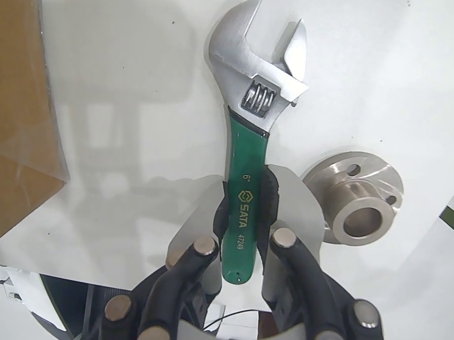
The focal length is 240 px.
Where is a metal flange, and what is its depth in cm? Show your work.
Position in the image: (357, 190)
Endpoints: (343, 153), (373, 240)
Span in the image = √((373 - 343)² + (240 - 153)²) = 92 px
Physical span ≈ 4.7 cm
Distance from the camera = focal length · physical span / span in the image = 240 · 4.7 / 92 = 12.3 cm
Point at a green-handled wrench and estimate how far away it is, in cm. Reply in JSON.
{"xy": [257, 89], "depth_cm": 9.8}
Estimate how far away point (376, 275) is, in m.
0.163
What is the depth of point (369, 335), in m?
0.062
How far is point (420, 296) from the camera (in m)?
1.086
